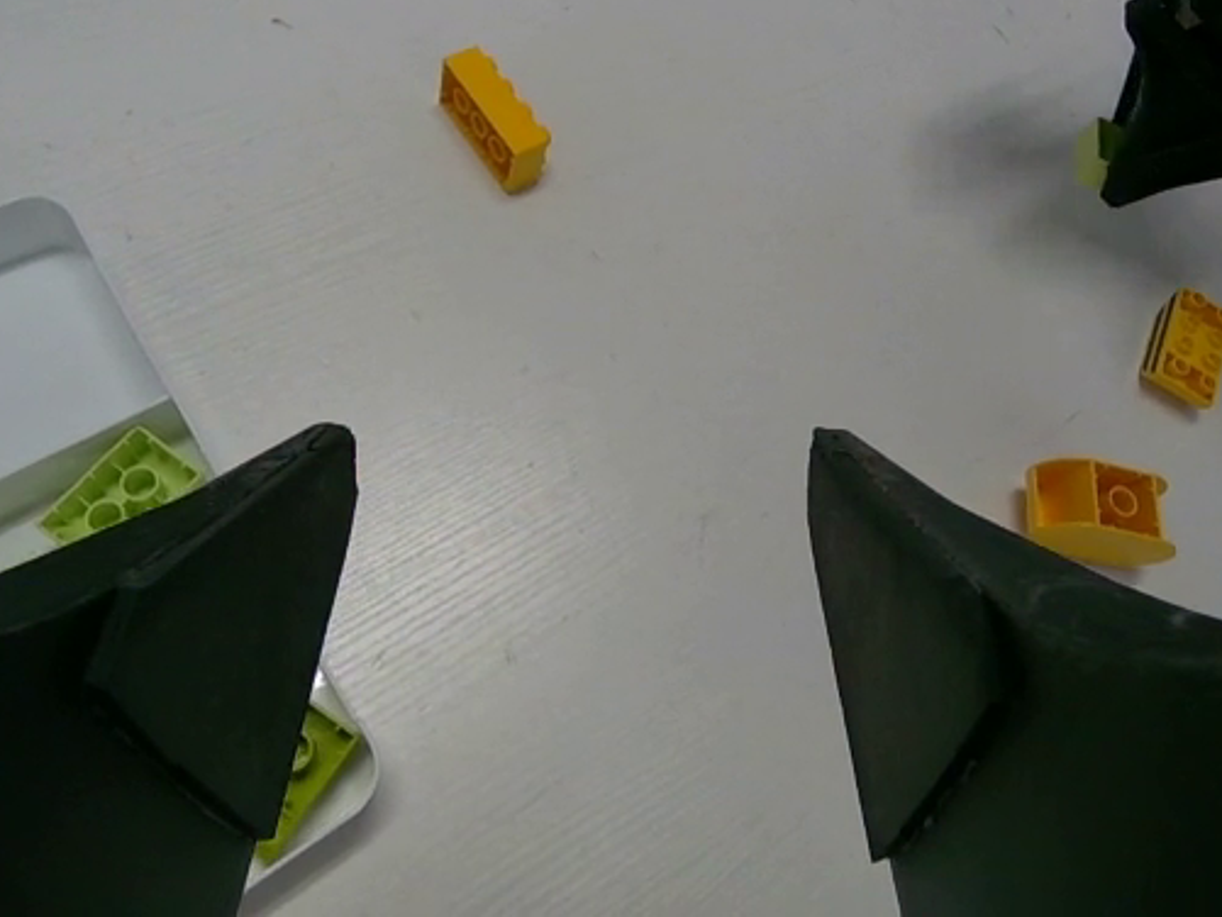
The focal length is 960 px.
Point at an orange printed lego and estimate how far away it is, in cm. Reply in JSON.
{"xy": [479, 98], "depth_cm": 44.7}
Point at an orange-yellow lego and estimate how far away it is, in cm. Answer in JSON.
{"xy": [1093, 513], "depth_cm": 40.3}
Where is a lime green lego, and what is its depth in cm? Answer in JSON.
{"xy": [137, 476], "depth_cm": 34.2}
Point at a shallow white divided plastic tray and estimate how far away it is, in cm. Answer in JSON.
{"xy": [3, 369], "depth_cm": 37.2}
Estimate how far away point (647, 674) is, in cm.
37.5
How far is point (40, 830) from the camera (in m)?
0.071
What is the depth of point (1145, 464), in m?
0.471
